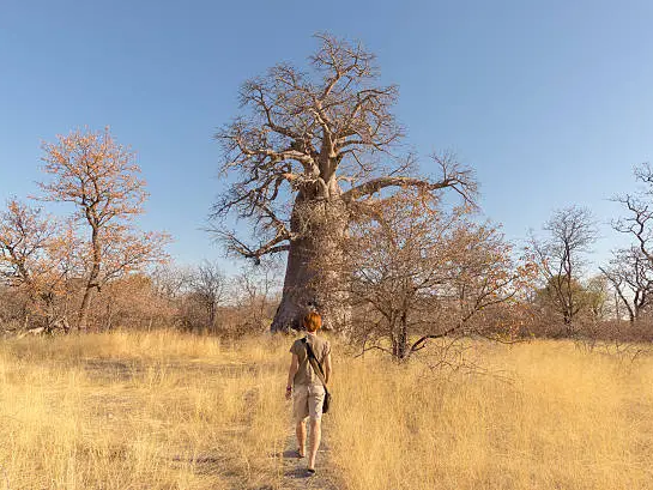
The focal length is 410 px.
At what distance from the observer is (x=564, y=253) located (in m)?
19.8

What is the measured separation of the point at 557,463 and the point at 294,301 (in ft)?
28.0

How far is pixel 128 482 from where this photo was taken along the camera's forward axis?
3.07 meters

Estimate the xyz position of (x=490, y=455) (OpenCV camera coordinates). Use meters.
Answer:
(1.46, 1.87, 3.65)

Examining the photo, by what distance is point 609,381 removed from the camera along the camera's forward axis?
6715 millimetres

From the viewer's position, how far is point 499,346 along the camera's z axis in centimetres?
670

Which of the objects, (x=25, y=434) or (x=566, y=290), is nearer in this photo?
(x=25, y=434)

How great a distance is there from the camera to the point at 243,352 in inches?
398

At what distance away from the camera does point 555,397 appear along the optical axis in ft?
17.8

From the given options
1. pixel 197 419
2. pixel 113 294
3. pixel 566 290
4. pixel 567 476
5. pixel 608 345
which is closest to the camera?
pixel 567 476

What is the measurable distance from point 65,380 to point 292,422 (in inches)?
164

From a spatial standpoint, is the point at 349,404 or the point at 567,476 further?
the point at 349,404

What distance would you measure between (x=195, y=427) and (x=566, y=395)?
4.73 metres

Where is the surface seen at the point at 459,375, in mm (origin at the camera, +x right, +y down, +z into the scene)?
(1966, 1927, 6072)

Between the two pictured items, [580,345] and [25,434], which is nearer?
[25,434]

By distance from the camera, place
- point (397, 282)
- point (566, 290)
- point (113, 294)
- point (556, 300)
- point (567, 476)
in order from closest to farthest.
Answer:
point (567, 476) → point (397, 282) → point (113, 294) → point (556, 300) → point (566, 290)

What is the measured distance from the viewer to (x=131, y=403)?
18.1ft

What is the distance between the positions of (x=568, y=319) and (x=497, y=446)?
1051 centimetres

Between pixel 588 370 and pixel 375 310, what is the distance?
14.0 ft

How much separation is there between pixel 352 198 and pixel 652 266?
15462 mm

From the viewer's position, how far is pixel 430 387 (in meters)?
5.64

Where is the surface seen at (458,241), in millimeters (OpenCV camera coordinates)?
(1906, -53, 5940)

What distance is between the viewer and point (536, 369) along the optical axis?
7.14 meters
